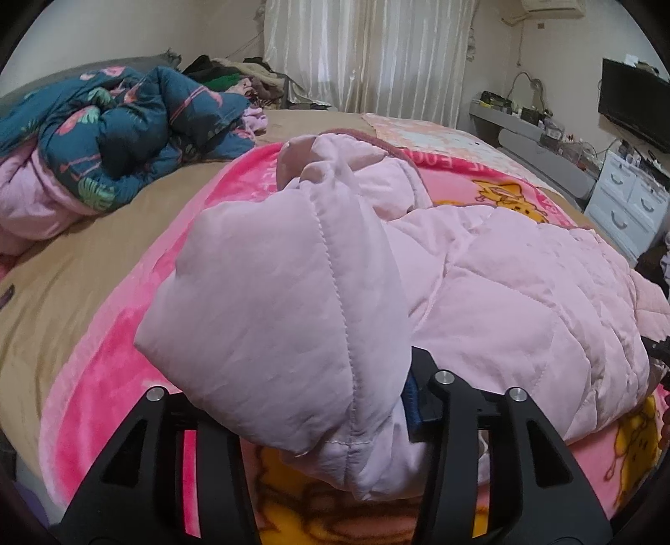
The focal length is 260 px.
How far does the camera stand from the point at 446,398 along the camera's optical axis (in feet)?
0.226

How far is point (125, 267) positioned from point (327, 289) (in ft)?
1.239

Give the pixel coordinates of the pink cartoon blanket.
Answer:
(105, 356)

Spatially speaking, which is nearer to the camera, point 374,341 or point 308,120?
point 374,341

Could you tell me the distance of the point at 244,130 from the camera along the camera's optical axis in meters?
0.749

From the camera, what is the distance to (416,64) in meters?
1.904

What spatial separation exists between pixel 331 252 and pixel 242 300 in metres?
0.028

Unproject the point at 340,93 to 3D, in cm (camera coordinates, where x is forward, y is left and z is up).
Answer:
(211.6, -6.1, 169.5)

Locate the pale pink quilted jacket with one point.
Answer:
(503,285)

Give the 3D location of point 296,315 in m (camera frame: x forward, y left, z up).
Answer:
(0.065, 0.010, -0.013)

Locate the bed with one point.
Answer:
(50, 294)

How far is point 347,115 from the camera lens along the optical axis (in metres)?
1.296

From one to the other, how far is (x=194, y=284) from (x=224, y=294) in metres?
0.010

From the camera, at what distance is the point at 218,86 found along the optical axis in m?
1.405

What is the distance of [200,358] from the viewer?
60mm

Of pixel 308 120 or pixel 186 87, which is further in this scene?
pixel 308 120

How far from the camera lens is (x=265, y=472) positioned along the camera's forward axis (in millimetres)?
129

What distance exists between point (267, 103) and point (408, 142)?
1608 millimetres

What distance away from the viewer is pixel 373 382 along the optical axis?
6.6 cm

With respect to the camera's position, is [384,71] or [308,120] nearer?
[308,120]
